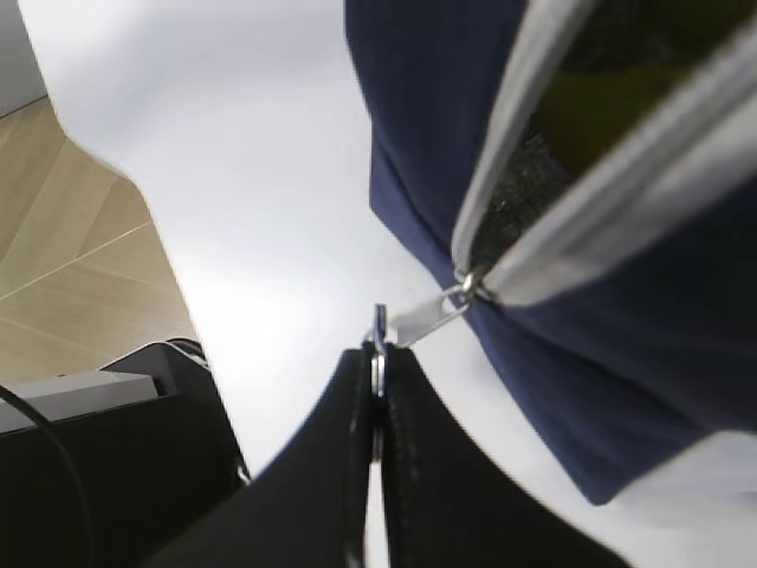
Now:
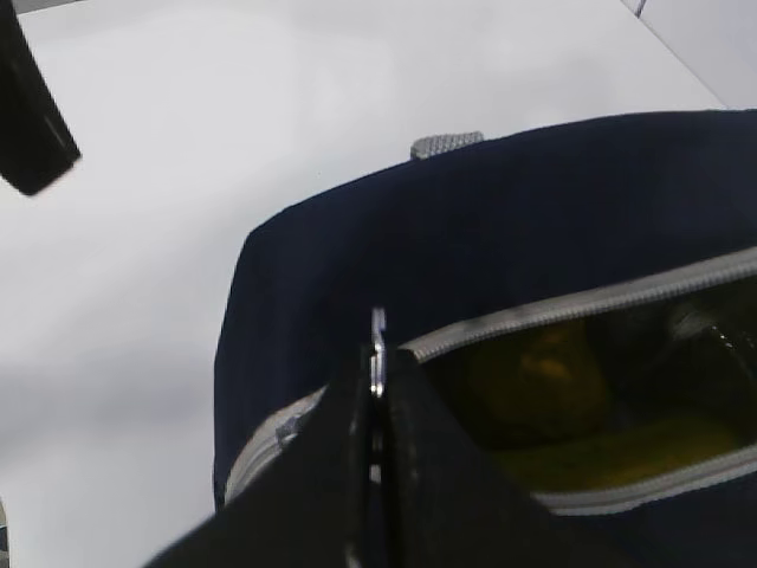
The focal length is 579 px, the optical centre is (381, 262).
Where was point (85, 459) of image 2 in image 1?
[220, 135]
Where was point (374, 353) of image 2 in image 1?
on the gripper
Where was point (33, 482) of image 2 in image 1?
[165, 166]
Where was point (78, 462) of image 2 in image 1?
[212, 138]
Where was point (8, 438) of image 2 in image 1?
[123, 128]
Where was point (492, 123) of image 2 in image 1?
out of view
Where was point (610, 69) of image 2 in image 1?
out of view
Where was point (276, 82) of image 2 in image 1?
out of view
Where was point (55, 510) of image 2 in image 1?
[198, 191]
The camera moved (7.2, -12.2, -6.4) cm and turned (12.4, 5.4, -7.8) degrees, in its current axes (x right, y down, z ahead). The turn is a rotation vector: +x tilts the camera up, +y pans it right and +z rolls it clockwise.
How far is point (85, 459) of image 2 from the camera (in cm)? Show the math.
Match in image 1: (220, 135)
Lens distortion: small
With the camera's turn undone = (220, 135) rotated by (-12.4, -5.4, 7.8) degrees = (175, 236)
Shift in y = 236 - 459 = -223 px
Pixels from centre = 236 - 262 = -26 px
Depth = (focal length · move down - pixels from centre · move ahead) / shift = (579 · (-12.2) - (-26) · (-6.4)) / (-223) = (-7063.8 - 166.4) / (-223) = -7230.2 / (-223) = 32.4 cm
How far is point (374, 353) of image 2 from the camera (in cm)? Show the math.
Match in image 1: it moves with the camera, so can't triangulate
Estimated depth ≈ 11.1 cm
